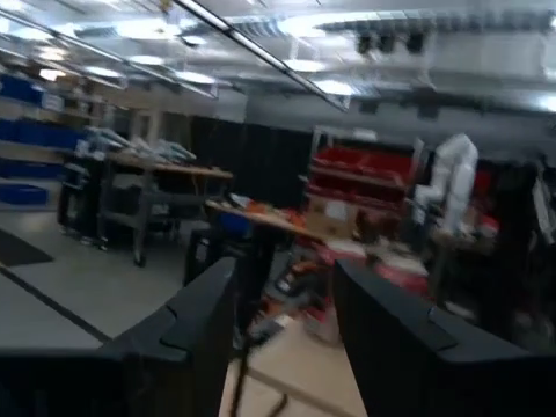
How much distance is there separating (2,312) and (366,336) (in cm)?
274.9

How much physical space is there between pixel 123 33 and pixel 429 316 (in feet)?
18.476

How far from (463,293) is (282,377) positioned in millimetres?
3039

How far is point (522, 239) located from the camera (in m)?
0.525

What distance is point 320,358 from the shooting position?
0.439 metres

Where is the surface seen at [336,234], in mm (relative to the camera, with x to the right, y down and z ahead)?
(427, 193, 2819)

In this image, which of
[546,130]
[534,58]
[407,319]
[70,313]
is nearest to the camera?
[407,319]

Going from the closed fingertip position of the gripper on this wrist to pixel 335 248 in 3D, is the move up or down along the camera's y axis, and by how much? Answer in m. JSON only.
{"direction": "down", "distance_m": 0.032}

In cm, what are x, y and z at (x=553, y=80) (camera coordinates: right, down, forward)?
(239.8, -112.0, 342.5)

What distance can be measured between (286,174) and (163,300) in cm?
247.8

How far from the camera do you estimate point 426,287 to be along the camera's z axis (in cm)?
44.8

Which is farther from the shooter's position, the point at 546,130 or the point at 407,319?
the point at 546,130

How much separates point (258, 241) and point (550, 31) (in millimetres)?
2881

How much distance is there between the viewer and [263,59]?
4.760 metres

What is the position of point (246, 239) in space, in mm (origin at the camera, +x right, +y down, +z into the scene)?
(-277, 261, 3192)

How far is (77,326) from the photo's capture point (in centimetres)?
220.8

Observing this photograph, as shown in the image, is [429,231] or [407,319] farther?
[429,231]

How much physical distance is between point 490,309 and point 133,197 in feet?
12.204

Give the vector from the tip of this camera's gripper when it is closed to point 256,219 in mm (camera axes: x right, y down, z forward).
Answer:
(-186, 71, 3004)

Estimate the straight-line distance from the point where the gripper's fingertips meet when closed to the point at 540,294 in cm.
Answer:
33.7

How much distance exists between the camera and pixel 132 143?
12.312ft

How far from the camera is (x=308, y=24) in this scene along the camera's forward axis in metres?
3.848

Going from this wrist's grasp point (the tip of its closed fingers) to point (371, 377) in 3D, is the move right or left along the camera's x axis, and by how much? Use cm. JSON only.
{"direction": "right", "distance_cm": 1.7}

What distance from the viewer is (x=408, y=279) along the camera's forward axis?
1.447 feet

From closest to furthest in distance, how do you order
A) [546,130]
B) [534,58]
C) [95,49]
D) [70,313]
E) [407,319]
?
[407,319], [70,313], [534,58], [546,130], [95,49]

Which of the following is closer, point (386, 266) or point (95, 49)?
point (386, 266)

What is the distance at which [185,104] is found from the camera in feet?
18.278
